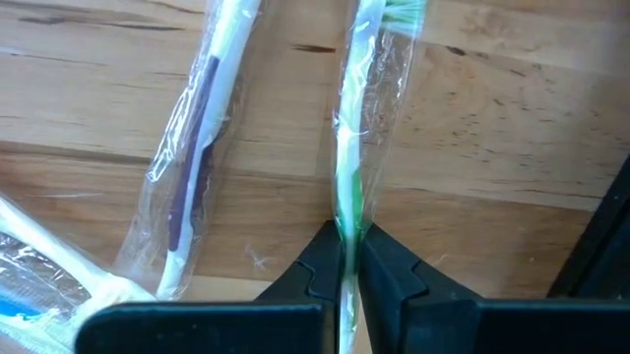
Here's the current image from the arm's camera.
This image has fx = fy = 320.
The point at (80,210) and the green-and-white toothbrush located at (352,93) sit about 3.6 in from each other.
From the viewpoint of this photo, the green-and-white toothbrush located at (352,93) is 3.5 in away.
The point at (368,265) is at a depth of 3.2 in.
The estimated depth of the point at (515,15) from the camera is 3.3 in.
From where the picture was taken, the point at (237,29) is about 3.2 in away.
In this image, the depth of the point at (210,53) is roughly 3.3 in.
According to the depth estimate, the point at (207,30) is 3.2 in from the camera.
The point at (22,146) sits 3.6 in from the camera.
